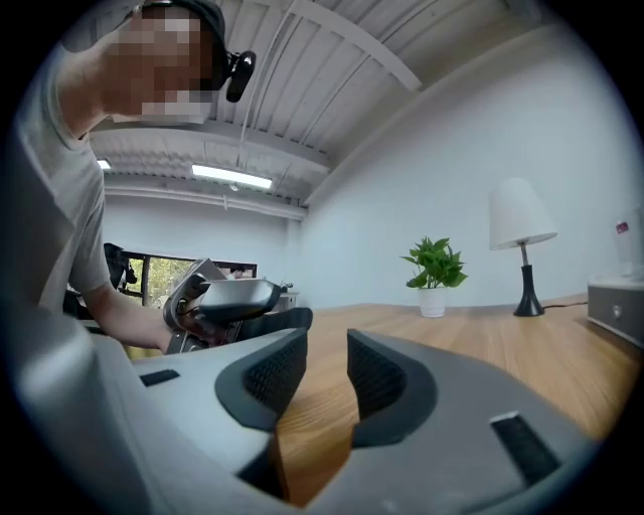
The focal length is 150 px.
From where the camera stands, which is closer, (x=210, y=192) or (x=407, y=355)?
(x=407, y=355)

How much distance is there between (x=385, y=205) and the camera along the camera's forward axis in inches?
56.26

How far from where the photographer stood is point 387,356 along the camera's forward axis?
0.064 meters

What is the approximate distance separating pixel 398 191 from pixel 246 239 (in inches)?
118.98

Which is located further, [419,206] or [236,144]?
[236,144]

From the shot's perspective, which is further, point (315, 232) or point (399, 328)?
point (315, 232)

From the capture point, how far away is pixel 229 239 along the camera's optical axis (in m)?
2.953

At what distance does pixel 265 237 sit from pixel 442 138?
134.01 inches

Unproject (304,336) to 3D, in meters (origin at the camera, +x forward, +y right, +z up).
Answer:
(0.099, -0.013, -0.057)

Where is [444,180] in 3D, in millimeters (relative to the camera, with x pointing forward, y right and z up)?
(927, 948, 580)

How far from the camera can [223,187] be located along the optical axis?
8.934 feet

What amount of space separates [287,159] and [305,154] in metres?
0.291

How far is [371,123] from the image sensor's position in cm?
149.9

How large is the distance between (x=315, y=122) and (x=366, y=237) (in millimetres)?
1755

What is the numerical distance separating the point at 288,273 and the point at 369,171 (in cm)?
252.7

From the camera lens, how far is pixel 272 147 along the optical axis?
1.816 meters

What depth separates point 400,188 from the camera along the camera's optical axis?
1.281 m

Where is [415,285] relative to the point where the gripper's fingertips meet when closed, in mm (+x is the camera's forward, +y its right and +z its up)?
(376, 333, -54)

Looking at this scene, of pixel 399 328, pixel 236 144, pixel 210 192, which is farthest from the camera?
pixel 210 192

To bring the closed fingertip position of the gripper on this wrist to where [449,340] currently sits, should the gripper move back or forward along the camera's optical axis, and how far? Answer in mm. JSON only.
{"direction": "forward", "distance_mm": 123}

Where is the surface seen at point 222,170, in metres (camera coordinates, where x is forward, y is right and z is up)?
(1.743, -1.392, 1.182)

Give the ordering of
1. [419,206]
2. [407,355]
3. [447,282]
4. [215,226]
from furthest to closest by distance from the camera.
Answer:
1. [215,226]
2. [419,206]
3. [447,282]
4. [407,355]

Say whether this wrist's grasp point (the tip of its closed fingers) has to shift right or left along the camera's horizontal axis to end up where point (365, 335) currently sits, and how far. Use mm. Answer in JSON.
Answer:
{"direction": "right", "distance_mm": 36}

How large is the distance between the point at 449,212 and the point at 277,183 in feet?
10.113

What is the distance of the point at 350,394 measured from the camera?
13.1cm

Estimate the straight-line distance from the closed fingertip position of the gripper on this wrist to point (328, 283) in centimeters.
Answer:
211.3

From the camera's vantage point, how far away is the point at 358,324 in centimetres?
44.3
